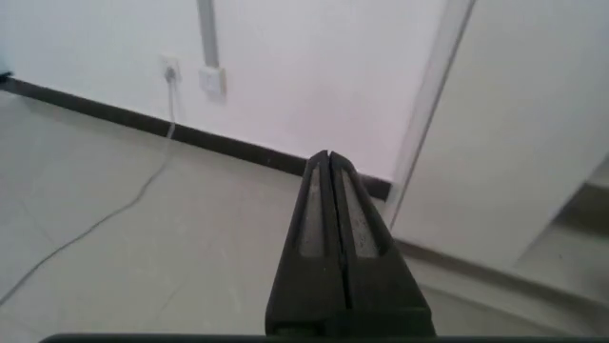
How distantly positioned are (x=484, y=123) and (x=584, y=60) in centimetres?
12.4

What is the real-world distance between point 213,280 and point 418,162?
49.4cm

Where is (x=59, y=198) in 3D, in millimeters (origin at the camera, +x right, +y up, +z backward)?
(-660, -63, -829)

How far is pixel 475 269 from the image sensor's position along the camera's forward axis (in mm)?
712

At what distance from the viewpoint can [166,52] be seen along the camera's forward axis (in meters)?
0.849

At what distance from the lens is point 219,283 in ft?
2.212

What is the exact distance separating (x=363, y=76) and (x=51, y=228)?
85.1 centimetres

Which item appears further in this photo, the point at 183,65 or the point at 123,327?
the point at 183,65

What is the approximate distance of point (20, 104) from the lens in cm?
111.5

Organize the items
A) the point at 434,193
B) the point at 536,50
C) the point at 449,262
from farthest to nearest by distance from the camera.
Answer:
1. the point at 449,262
2. the point at 434,193
3. the point at 536,50

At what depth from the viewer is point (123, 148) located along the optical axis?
0.975m

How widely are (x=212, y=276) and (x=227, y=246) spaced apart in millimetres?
84

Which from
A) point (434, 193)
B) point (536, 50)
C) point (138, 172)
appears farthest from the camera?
point (138, 172)

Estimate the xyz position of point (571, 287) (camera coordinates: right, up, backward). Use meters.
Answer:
(0.502, -0.208, -0.565)

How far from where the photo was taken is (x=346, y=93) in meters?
0.749

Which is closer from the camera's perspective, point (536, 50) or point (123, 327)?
point (536, 50)

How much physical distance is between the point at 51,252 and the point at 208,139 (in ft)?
1.594

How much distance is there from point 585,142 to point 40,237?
1096 millimetres

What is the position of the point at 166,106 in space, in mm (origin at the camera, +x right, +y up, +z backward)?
(-422, 216, -956)

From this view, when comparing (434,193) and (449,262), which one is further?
(449,262)

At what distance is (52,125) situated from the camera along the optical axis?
1.040 m

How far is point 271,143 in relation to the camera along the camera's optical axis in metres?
0.905

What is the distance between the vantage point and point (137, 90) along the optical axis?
0.961 metres
